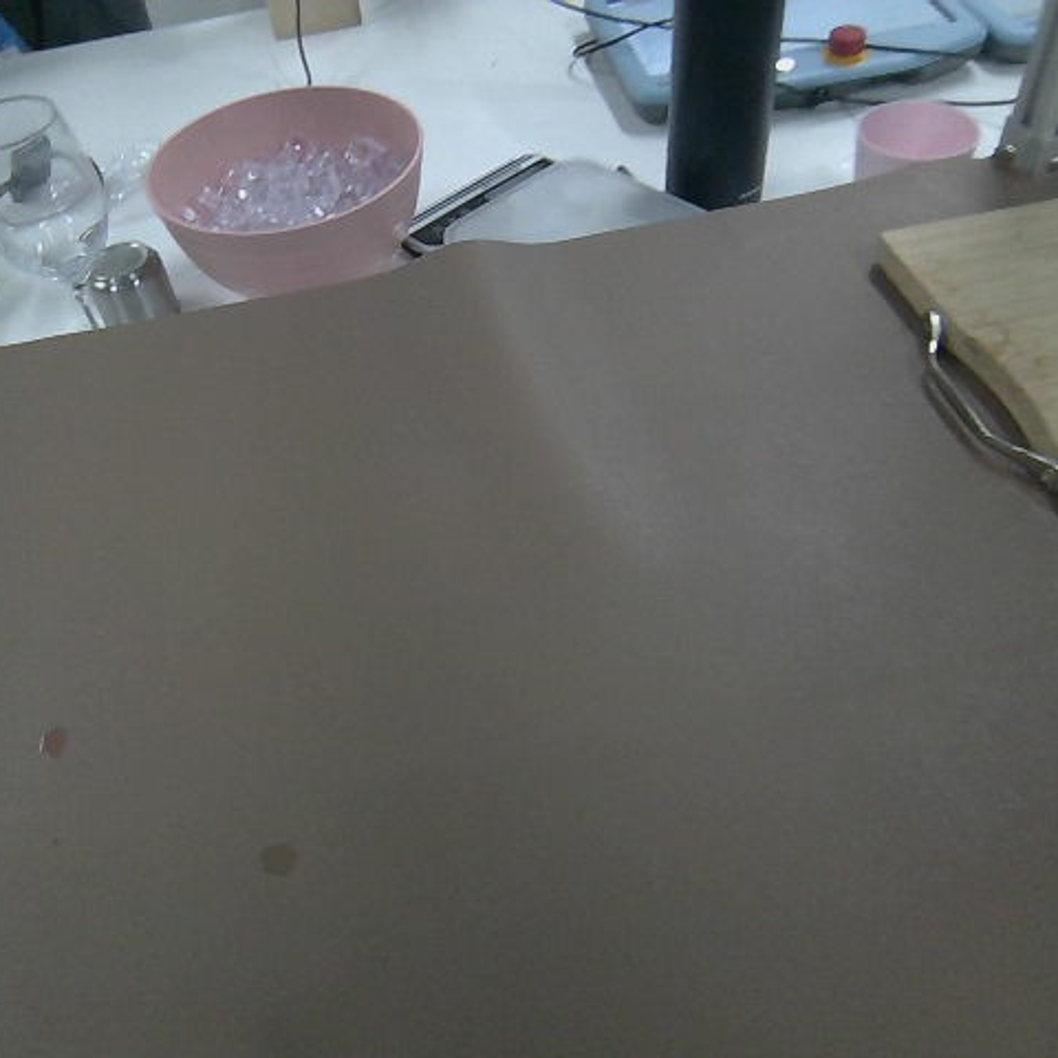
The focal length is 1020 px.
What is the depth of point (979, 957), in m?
0.321
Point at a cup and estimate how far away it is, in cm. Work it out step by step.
Location: (909, 131)
Endpoints: (856, 144), (972, 120)
Span in pixels = √((972 - 856)² + (144 - 120)²) = 118 px
Actual span ≈ 8.0 cm
Depth = focal length × actual span / span in pixels = 1020 × 8.0 / 118 = 69.2 cm
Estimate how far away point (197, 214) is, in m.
0.722
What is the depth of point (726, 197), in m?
0.731
